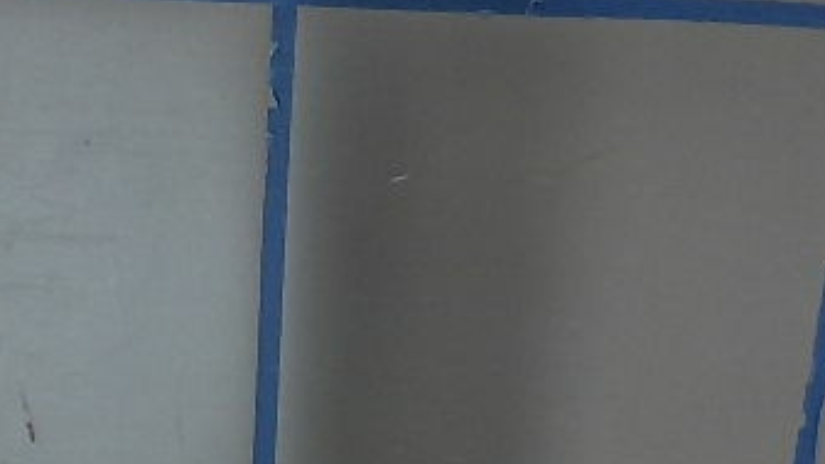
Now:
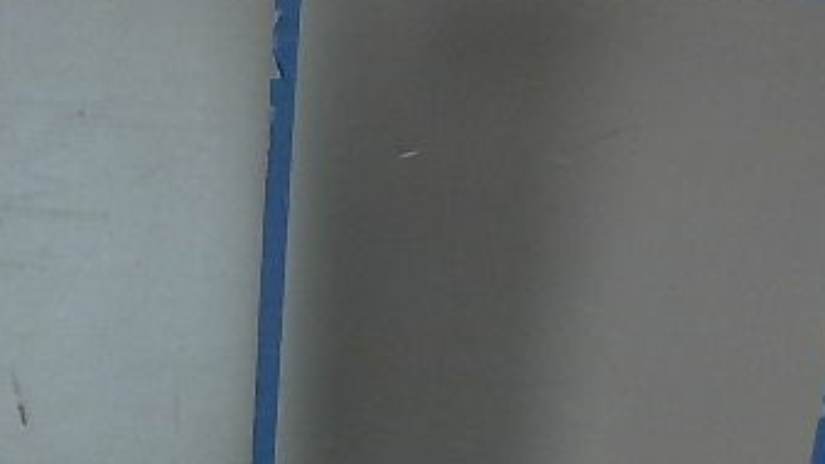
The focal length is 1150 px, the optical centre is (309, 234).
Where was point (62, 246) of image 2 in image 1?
[69, 269]
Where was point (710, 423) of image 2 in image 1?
[694, 435]
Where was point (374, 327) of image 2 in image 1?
[369, 345]
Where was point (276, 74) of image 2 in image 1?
[273, 103]
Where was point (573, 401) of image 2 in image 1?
[561, 415]
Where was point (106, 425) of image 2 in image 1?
[112, 442]
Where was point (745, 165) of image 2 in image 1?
[721, 186]
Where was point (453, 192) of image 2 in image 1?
[442, 214]
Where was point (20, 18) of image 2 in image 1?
[29, 52]
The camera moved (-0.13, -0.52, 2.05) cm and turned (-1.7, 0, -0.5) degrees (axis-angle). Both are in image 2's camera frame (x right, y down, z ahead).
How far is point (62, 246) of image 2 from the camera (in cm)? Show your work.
Match in image 1: (69, 269)
Lens distortion: small
Without the rotation = (69, 269) rotated by (1.7, 0, 0.5) degrees = (69, 233)
Parallax in y = 233 - 246 = -13 px
Pixels from centre = 233 - 234 = -1 px
Depth = (focal length * move down - pixels from centre * move ahead) / parallax = (1150 * (-0.52) - (-1) * 2.05) / (-13) = (-598 - (-2.05)) / (-13) = -595.95 / (-13) = 45.8 cm
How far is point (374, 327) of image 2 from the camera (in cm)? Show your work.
Match in image 1: (369, 345)
Lens distortion: small
Without the rotation = (369, 345) rotated by (1.7, 0, 0.5) degrees = (368, 311)
Parallax in y = 311 - 327 = -16 px
Pixels from centre = 311 - 234 = 77 px
Depth = (focal length * move down - pixels from centre * move ahead) / parallax = (1150 * (-0.52) - 77 * 2.05) / (-16) = (-598 - 157.85) / (-16) = -755.85 / (-16) = 47.2 cm
